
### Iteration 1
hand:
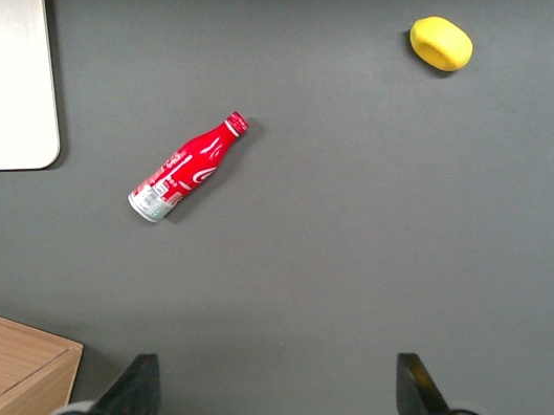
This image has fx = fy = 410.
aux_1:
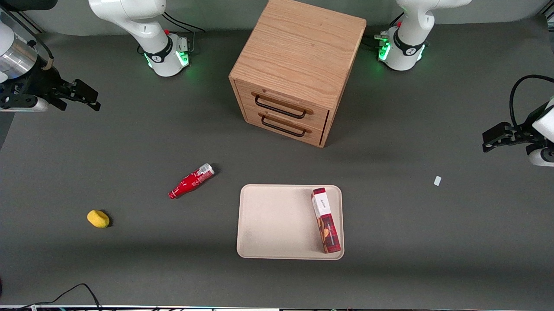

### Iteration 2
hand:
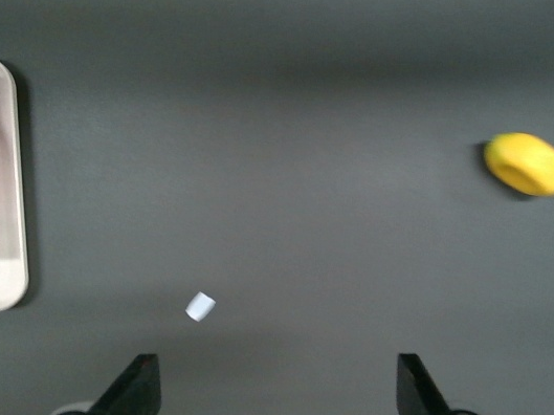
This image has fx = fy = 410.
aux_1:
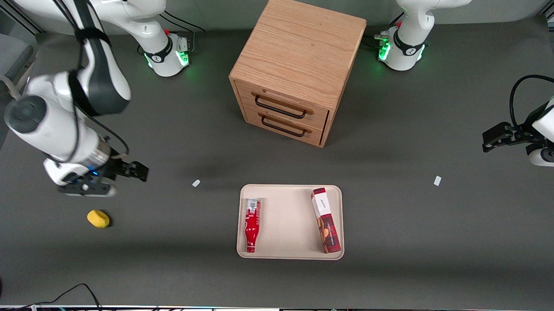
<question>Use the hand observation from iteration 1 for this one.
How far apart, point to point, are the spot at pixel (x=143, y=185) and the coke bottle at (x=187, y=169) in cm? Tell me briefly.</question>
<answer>Looks like 7.0 centimeters.</answer>
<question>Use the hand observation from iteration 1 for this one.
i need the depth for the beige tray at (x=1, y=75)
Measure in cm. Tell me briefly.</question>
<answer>59.0 centimeters.</answer>
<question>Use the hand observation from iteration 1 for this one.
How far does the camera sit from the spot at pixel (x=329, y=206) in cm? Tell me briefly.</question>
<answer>Roughly 57.4 centimeters from the viewpoint.</answer>
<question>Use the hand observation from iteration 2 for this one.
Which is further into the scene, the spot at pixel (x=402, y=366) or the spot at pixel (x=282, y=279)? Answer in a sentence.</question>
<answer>The spot at pixel (x=282, y=279) is more distant.</answer>
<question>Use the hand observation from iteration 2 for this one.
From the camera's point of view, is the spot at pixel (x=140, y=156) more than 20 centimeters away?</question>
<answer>Yep</answer>
